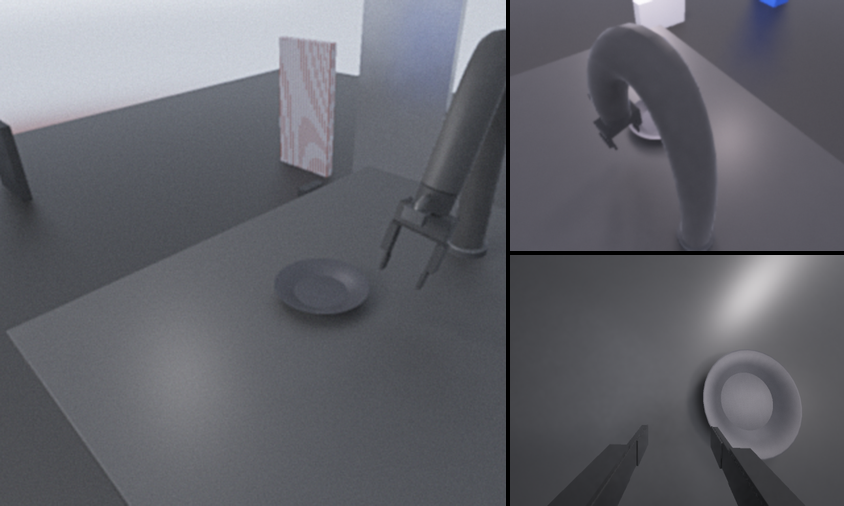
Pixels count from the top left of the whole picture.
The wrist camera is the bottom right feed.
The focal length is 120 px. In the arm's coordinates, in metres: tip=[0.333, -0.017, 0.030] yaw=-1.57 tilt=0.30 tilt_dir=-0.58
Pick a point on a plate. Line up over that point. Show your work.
Plate: pixel (753, 402)
Spot straight below the gripper: (672, 424)
Error right in the image ≈ 0.158 m
Error up in the image ≈ 0.040 m
Image right, in the arm's axes = (cos(yaw), sin(yaw)) = (cos(-1.57), sin(-1.57)) = (0.001, -1.000)
Image up, in the arm's axes = (-sin(yaw), cos(yaw)) = (1.000, 0.001)
Move = error right × image right + error up × image up = 0.158 × (0.001, -1.000) + 0.040 × (1.000, 0.001) = (0.040, -0.158) m
Goal = tip + move = (0.333, -0.017) + (0.040, -0.158) = (0.373, -0.175) m
Length of the move = √(0.040² + (-0.158)²) = 0.163 m
Lined up to begin with (within 0.02 m)? 0.163 ≥ 0.02, so no
